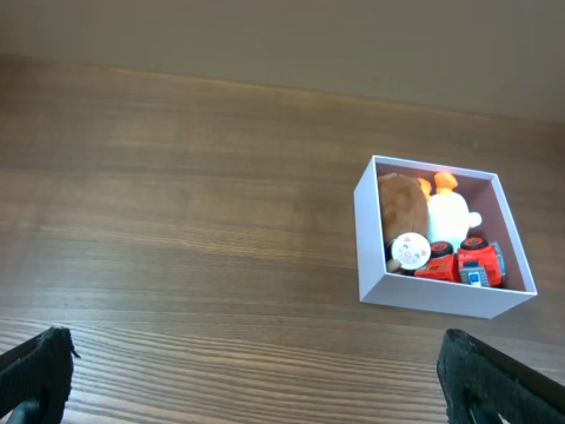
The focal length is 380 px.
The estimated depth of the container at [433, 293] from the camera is 49 centimeters.
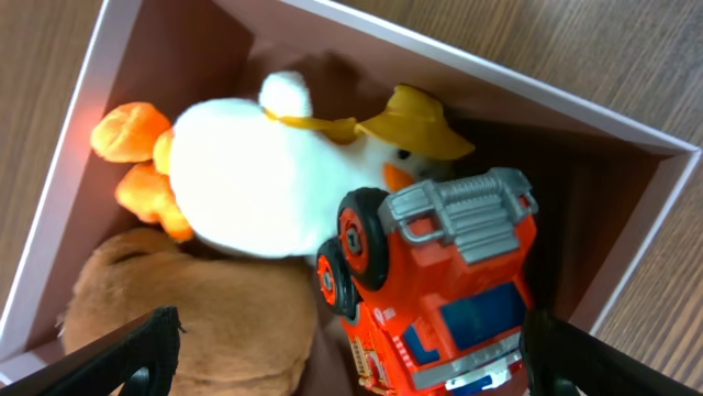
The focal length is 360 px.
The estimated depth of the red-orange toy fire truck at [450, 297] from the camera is 11 centimeters.
